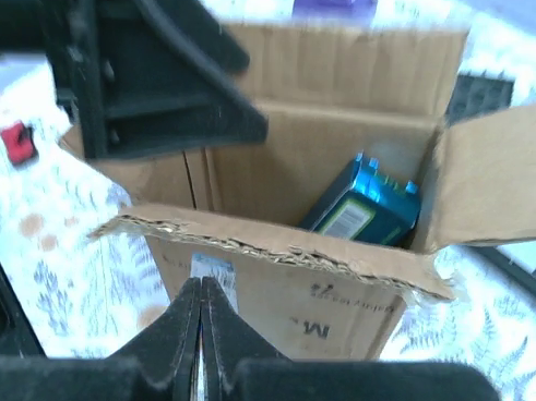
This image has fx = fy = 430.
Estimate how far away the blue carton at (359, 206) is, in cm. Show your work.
Actual size ≈ 5.7 cm
Edge pixels: (329, 188), (404, 234)
Size in the image = √((404 − 329)² + (234 − 188)²) = 88 px
Depth = focal length × actual size / size in the image = 430 × 5.7 / 88 = 27.9 cm
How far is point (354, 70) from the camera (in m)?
0.252
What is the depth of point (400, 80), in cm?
24.4
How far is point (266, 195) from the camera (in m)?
0.348
